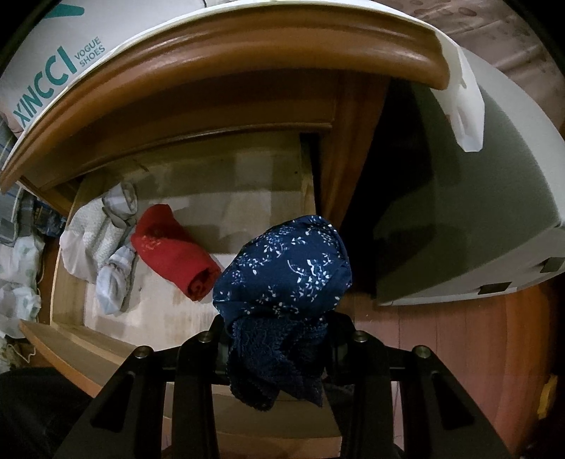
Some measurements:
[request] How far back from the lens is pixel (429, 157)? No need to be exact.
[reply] The camera is 19 centimeters from pixel (429, 157).
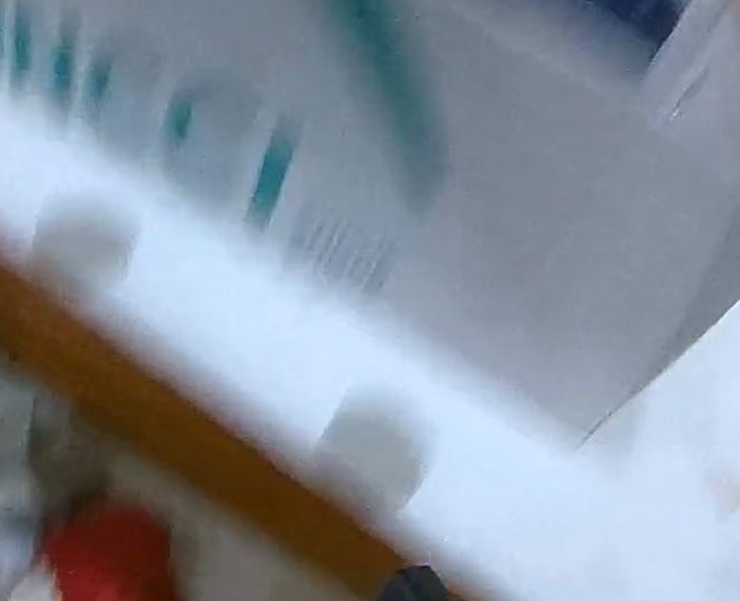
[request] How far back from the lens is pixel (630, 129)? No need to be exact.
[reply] The camera is 14 centimeters from pixel (630, 129).
